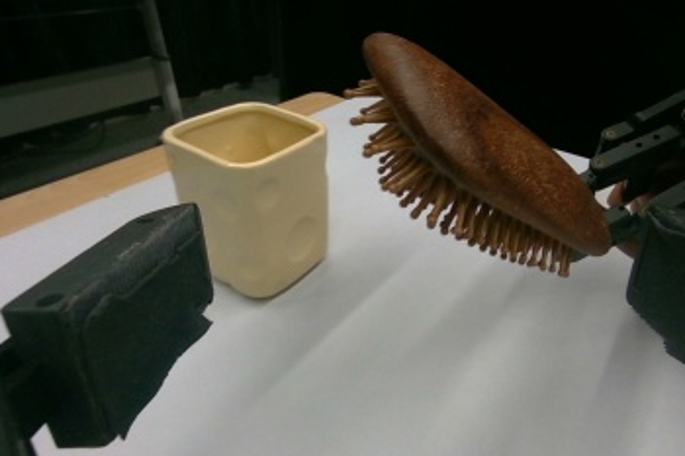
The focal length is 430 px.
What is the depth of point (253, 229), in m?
0.258
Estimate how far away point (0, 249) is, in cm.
32.9
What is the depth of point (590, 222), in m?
0.171
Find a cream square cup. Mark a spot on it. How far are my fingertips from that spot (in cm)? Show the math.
Where the fingertips would meet: at (427, 242), depth ≈ 11.2 cm
Cream square cup: at (243, 151), depth ≈ 31.9 cm
Ahead = object depth - fingertip depth = 31.9 - 11.2 = 20.7 cm
Right of the fingertips ≈ -11.9 cm
Down from the fingertips ≈ -6.5 cm
Straight-line distance = √(ahead² + right² + down²) = √(20.7² + (-11.9)² + (-6.5)²) = 24.7 cm
